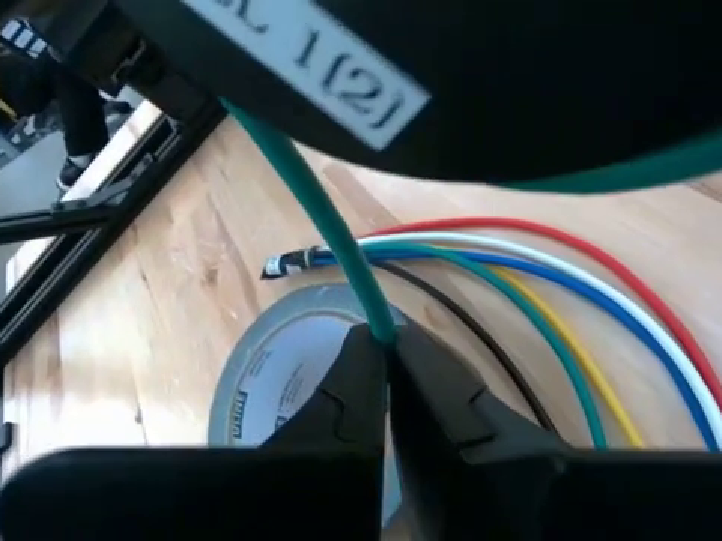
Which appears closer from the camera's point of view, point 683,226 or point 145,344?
point 683,226

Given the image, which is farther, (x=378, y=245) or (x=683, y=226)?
(x=378, y=245)

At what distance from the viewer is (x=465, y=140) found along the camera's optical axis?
4.4 cm

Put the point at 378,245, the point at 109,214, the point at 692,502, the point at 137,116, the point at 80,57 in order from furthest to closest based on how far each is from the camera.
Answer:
the point at 137,116 > the point at 109,214 > the point at 80,57 > the point at 378,245 > the point at 692,502

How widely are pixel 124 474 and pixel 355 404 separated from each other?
0.039 meters

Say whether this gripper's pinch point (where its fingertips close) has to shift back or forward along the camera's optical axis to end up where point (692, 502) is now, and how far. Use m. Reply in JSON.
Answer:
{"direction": "back", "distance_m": 0.074}

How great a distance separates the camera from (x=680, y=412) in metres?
0.186

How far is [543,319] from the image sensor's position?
22.2 centimetres

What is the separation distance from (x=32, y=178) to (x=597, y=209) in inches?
127.87

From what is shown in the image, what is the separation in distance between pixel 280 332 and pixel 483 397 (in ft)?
0.495

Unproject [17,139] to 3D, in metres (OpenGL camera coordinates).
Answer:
(-1.501, 0.575, -2.037)

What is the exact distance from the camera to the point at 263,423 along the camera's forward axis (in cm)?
22.0

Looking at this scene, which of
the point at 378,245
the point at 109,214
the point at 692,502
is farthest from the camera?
the point at 109,214

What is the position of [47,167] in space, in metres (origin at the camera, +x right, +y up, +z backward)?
(-1.777, 0.584, -2.657)

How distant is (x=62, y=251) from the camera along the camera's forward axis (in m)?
0.502

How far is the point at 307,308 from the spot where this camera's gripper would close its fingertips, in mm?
101

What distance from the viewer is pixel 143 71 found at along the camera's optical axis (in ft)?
1.347

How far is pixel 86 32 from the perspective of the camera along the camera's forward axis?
0.355m

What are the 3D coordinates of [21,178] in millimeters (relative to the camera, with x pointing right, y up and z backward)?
(-2063, 562, -2842)

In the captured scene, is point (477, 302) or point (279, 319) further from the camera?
point (477, 302)

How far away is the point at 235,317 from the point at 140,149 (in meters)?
0.252

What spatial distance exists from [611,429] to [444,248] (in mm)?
115

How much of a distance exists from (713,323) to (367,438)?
0.617ft

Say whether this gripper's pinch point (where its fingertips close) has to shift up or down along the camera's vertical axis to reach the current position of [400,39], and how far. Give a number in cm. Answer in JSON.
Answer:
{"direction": "up", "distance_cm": 3.7}

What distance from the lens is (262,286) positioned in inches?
13.34

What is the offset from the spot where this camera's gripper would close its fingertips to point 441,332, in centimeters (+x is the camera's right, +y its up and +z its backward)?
(3.5, -1.4, -14.3)

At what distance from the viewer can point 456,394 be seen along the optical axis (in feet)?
0.239
